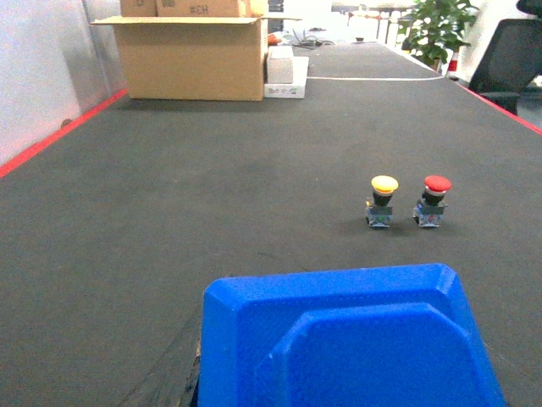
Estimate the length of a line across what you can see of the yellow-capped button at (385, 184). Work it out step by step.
Real span ≈ 3.8 cm
Edge pixels: (372, 184), (398, 184)
Apparent span = 398 − 372 = 26 px
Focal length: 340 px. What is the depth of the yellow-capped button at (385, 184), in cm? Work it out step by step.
Distance = focal length × real span ÷ apparent span = 340 × 3.8 ÷ 26 = 49.7 cm
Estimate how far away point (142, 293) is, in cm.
44.2
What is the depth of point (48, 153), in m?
0.808
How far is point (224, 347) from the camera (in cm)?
6.0
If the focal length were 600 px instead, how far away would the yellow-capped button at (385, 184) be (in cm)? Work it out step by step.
Distance = focal length × real span ÷ apparent span = 600 × 3.8 ÷ 26 = 87.7 cm
